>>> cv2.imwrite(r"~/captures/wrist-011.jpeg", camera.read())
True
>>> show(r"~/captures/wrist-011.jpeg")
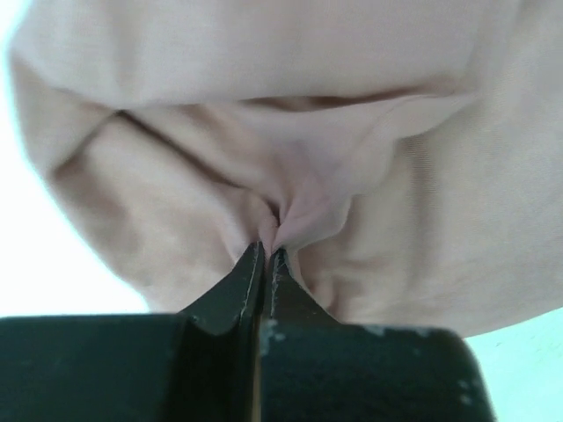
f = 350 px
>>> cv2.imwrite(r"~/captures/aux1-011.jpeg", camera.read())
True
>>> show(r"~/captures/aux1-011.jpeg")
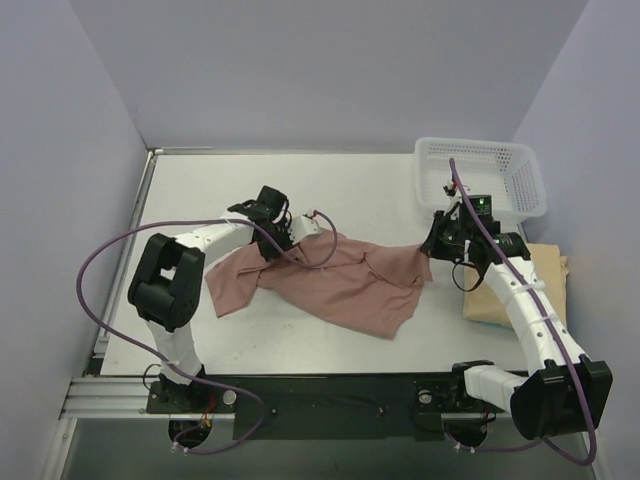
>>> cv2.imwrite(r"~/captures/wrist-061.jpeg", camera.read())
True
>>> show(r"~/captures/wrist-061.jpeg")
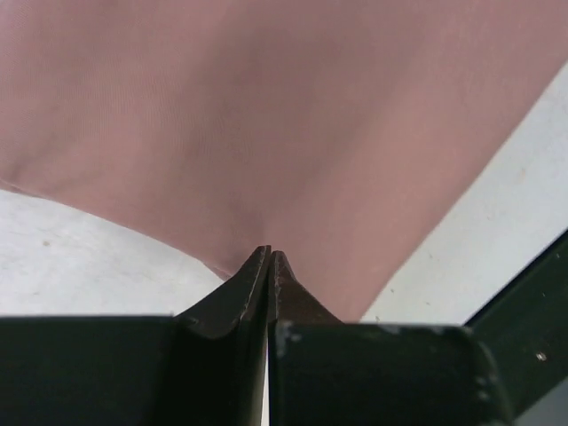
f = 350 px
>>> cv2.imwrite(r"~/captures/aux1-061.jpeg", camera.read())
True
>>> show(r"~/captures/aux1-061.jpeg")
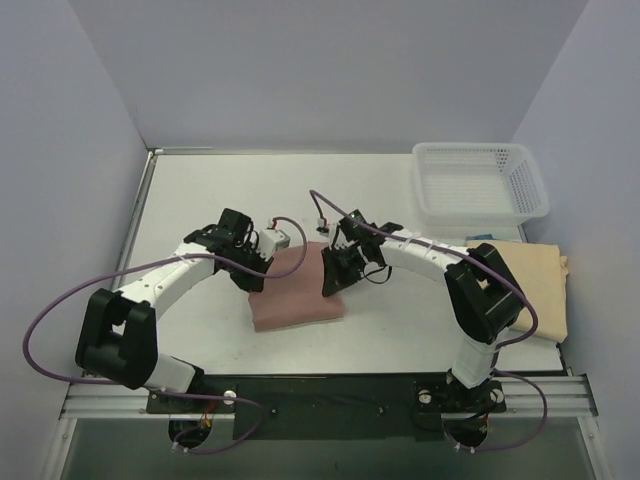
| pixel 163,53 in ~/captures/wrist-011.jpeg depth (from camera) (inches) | 5 |
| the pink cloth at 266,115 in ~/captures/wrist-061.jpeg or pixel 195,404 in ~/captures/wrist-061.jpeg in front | pixel 195,404 in ~/captures/wrist-061.jpeg |
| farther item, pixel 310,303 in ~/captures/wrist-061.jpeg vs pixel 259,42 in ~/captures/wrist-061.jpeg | pixel 259,42 in ~/captures/wrist-061.jpeg |
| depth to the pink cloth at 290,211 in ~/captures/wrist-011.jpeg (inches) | 6 |
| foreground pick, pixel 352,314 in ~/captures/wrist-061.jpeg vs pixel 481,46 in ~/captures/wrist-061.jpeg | pixel 481,46 in ~/captures/wrist-061.jpeg |
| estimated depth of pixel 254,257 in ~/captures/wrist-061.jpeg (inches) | 5 |
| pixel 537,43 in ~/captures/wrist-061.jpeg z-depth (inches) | 7 |
